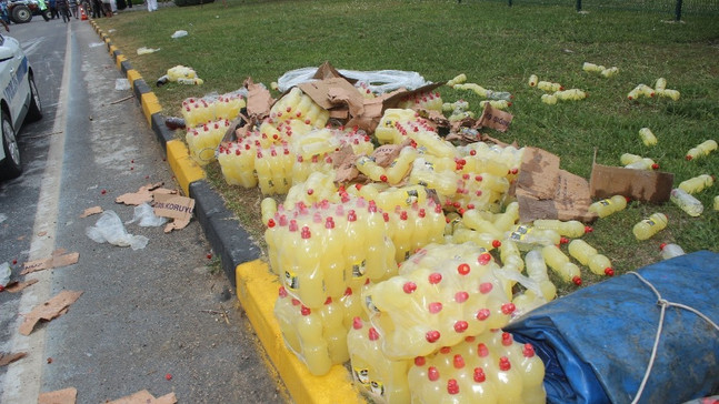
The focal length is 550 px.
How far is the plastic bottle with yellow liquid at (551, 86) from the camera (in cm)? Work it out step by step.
Edge pixels: (537, 84), (563, 89)
Physical span ≈ 32.7 cm
Span in pixels = √((563 − 537)² + (89 − 84)²) = 26 px
Distance from the camera = focal length × physical span / span in pixels = 550 × 32.7 / 26 = 691.7 cm
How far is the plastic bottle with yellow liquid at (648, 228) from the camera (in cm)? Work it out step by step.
Edge pixels: (634, 237), (666, 216)
Physical span ≈ 25.5 cm
Span in pixels = √((666 − 634)² + (237 − 216)²) = 38 px
Distance from the camera = focal length × physical span / span in pixels = 550 × 25.5 / 38 = 369.1 cm
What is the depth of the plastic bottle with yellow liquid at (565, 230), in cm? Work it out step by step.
Edge pixels: (534, 226), (591, 228)
Physical span ≈ 38.5 cm
Span in pixels = √((591 − 534)² + (228 − 226)²) = 57 px
Distance from the camera = focal length × physical span / span in pixels = 550 × 38.5 / 57 = 371.5 cm
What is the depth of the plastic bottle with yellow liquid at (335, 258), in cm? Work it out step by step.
Edge pixels: (329, 216), (336, 299)
Physical span ≈ 40.4 cm
Span in pixels = √((336 − 329)² + (299 − 216)²) = 83 px
Distance from the camera = focal length × physical span / span in pixels = 550 × 40.4 / 83 = 267.7 cm
